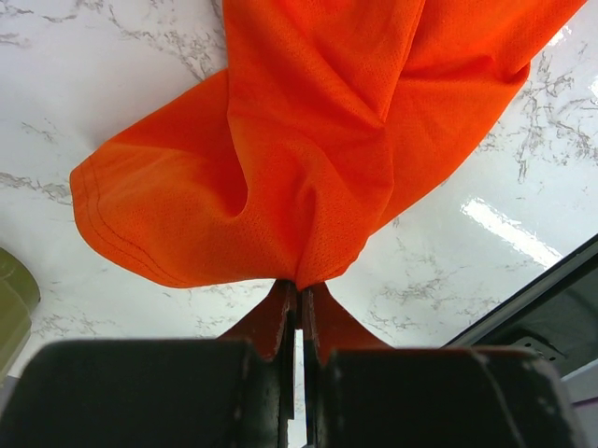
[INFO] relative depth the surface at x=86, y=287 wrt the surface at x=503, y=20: 5.0 inches
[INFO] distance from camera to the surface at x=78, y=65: 8.2 inches
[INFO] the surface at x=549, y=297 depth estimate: 12.8 inches
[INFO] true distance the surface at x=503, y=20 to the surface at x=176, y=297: 11.9 inches
